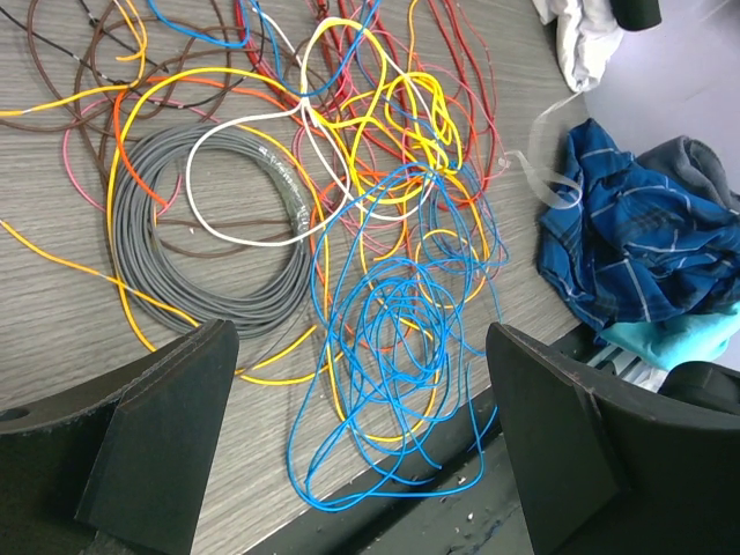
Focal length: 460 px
The blue plaid shirt located at [645, 251] gets reached by a sideways scan starting at the image centre if the scan goes which way, right or left?
(A) right
(B) left
(A) right
Measured horizontally, which side edge of the photo is a shorter distance from the grey coil located at [145, 265]: right or left?
(A) right
(B) left
(B) left
